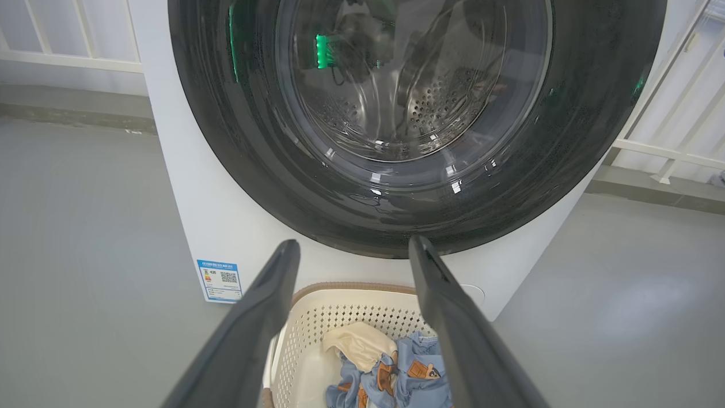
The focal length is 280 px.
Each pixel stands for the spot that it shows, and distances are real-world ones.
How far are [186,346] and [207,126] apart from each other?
0.366m

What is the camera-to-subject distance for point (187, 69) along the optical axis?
0.250 metres

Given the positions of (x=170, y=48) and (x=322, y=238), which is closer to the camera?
(x=170, y=48)

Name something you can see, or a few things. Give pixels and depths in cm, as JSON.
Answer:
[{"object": "washing machine door", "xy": [237, 169], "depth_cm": 32.4}, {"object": "white washing machine", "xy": [217, 218], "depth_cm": 40.1}]

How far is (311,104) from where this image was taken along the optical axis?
0.330m

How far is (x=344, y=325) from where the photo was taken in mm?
460

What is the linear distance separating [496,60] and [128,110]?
115.6 cm

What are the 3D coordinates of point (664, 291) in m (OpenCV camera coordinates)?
(0.807, 0.236, 0.731)

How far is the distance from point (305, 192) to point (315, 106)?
0.104 meters

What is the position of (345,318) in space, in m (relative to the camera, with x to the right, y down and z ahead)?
(-0.028, 0.182, 0.460)

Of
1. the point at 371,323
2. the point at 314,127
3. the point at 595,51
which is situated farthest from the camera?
the point at 371,323

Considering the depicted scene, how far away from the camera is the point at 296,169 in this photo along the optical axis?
33.7 cm

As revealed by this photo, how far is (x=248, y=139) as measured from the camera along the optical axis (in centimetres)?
30.8

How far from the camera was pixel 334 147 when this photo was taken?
1.196 ft

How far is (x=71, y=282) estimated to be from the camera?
1.608ft

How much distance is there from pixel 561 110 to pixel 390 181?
20.3 cm

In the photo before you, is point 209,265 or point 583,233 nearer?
point 209,265

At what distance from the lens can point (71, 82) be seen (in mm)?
974
